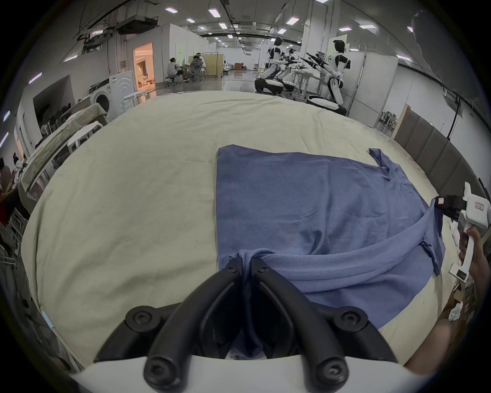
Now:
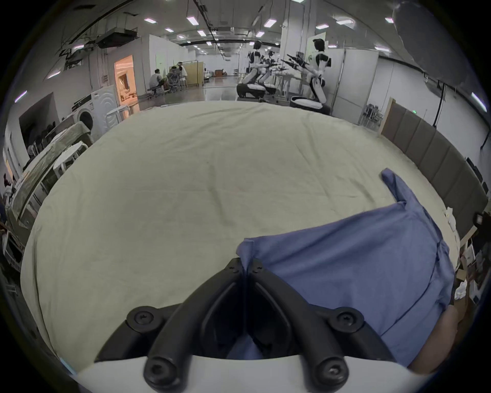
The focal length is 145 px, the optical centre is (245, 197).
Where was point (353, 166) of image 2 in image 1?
[355, 159]
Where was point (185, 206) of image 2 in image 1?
[185, 172]
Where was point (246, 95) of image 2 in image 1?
[263, 90]
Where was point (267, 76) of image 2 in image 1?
[286, 73]
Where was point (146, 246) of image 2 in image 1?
[145, 202]
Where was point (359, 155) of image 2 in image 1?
[364, 152]
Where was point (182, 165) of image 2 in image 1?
[189, 141]
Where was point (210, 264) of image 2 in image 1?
[197, 220]
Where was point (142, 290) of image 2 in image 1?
[132, 238]
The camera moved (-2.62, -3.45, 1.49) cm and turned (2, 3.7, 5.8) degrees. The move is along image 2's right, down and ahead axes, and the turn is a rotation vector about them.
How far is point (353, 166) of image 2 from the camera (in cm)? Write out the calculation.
Same point in image 1: (355, 159)
Lens distortion: too large to triangulate
Depth ≈ 31.9 cm
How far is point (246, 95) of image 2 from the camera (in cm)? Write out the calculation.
Same point in image 1: (263, 90)
Lens distortion: too large to triangulate
Depth ≈ 305.3 cm
